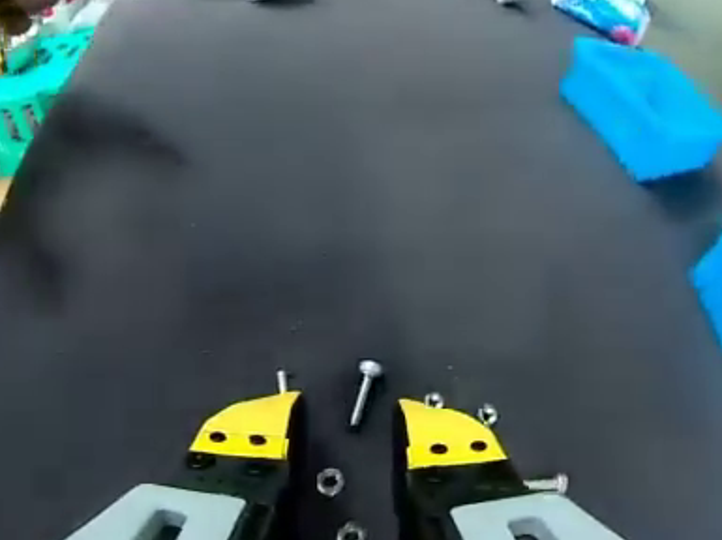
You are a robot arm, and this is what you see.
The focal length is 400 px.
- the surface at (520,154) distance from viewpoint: 23.3 cm
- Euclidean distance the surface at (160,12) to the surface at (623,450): 47.3 cm
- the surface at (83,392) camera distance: 12.7 cm
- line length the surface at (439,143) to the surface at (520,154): 5.6 cm
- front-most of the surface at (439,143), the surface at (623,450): The surface at (623,450)
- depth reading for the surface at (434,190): 20.6 cm
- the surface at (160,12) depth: 28.2 cm
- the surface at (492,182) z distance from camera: 21.6 cm
